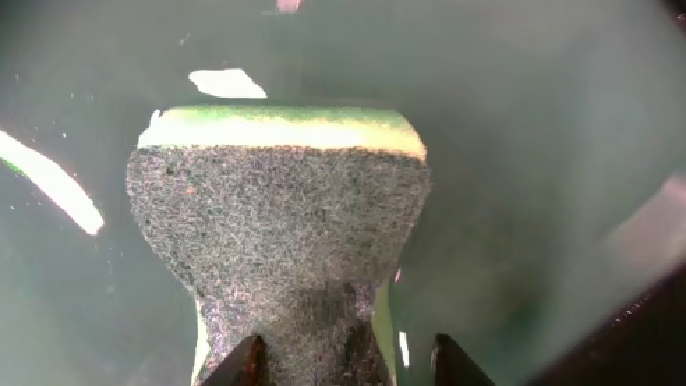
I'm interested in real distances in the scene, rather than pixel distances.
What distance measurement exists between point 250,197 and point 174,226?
0.053 feet

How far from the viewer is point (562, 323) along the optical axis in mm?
126

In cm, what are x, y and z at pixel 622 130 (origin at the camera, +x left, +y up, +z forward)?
(-6.8, 1.5, 10.9)

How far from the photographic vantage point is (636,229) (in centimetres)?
11.7

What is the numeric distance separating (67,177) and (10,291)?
3.8 cm

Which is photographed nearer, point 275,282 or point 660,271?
point 275,282

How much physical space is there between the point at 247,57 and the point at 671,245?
0.120 m

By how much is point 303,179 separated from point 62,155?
67mm

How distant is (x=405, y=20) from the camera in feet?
0.329

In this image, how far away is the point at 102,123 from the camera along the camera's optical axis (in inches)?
4.17

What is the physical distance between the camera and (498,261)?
0.119 metres

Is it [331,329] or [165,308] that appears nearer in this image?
[331,329]

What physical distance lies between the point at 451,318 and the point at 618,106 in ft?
0.225

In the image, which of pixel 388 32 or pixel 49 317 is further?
pixel 49 317

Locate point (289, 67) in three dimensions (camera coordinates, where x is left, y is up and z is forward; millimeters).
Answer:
(12, 28, 103)

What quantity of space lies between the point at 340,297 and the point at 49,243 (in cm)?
7.9

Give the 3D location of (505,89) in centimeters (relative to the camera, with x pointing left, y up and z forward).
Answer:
(-3.8, 2.4, 10.5)

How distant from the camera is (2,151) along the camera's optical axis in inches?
4.23

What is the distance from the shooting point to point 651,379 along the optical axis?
4.28 inches

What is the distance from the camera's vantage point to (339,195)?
81 mm

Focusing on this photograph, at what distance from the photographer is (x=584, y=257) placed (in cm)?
11.9

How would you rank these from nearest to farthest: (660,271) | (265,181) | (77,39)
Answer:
(265,181) → (77,39) → (660,271)

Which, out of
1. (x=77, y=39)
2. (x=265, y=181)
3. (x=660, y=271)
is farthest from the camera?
(x=660, y=271)
